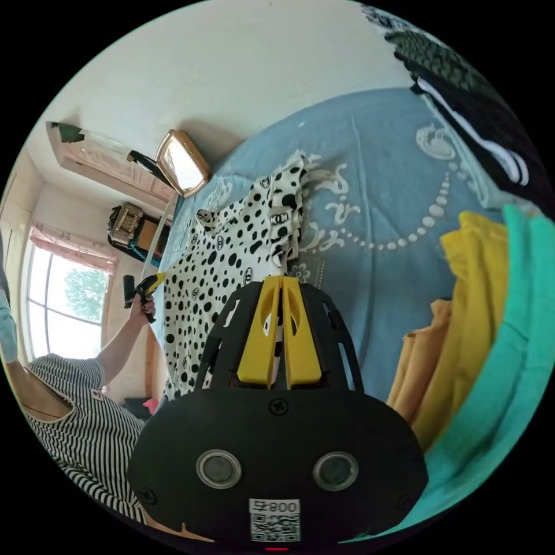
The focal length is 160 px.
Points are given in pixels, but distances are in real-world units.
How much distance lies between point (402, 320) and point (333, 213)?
0.578ft

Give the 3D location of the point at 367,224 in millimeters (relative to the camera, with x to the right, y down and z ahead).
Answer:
(119, -78, 189)

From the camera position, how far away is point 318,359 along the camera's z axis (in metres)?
0.066

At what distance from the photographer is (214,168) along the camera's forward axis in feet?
2.224

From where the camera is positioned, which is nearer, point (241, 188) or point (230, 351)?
point (230, 351)

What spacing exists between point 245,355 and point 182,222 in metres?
0.936

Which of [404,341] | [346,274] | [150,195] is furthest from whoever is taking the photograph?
[150,195]

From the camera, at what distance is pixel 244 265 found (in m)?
0.313

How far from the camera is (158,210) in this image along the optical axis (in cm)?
155.4

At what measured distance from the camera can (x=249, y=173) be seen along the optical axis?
0.421 m

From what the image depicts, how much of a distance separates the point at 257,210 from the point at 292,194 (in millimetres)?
101

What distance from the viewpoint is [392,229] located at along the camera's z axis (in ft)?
0.547

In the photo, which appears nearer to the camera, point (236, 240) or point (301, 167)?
point (301, 167)

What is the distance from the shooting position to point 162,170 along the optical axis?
0.697m

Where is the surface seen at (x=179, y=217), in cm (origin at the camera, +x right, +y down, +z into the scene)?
(-61.8, -39.9, 84.6)

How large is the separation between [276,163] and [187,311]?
1.580 feet

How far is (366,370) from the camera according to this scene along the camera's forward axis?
0.496 feet

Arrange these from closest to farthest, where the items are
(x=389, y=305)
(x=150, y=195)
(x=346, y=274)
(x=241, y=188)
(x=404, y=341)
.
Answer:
1. (x=404, y=341)
2. (x=389, y=305)
3. (x=346, y=274)
4. (x=241, y=188)
5. (x=150, y=195)

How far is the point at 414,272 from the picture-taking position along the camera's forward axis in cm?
14.2

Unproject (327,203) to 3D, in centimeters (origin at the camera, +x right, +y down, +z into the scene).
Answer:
(7.8, -12.6, 23.6)

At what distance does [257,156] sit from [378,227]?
1.497 ft

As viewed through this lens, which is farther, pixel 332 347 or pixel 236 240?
pixel 236 240

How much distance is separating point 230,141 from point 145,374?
3.873 metres
